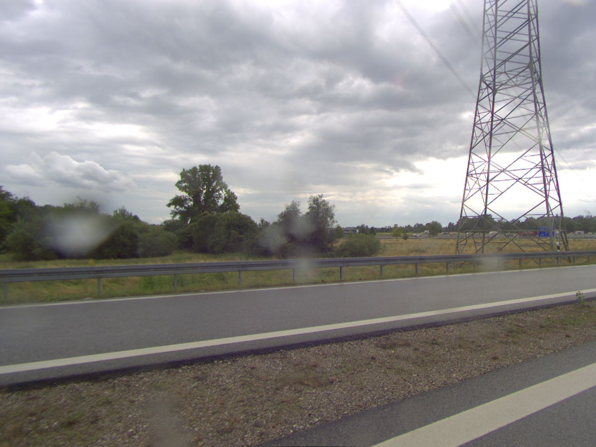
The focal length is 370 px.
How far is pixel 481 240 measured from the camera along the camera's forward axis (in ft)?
133

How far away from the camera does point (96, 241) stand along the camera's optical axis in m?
59.5

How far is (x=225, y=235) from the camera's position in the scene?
68.6m

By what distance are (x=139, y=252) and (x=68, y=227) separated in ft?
40.5

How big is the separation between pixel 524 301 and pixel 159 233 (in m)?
67.8

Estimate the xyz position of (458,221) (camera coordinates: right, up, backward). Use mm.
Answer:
(19060, 295, -42680)

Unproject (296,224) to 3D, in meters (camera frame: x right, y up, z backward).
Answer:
(-0.15, -0.13, -58.86)

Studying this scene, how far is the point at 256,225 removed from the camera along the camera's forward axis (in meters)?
78.0

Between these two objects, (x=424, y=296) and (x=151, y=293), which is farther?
(x=151, y=293)

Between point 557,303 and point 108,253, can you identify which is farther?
point 108,253

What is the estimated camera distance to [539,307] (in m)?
7.26

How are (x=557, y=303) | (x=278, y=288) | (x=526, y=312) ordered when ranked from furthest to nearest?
(x=278, y=288)
(x=557, y=303)
(x=526, y=312)

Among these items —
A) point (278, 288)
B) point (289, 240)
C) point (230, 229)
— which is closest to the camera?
point (278, 288)

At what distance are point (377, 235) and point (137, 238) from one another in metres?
39.7

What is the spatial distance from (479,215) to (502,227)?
275cm

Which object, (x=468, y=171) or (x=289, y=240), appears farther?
(x=289, y=240)

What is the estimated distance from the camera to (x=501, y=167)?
39857 mm

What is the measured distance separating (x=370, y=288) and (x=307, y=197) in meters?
51.4

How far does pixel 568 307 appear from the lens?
7387 millimetres

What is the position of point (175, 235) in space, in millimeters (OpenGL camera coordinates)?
(-23845, -2213, -72657)

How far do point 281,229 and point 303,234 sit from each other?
5619 millimetres

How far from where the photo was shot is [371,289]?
999 centimetres

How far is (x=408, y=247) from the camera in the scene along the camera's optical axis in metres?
71.1
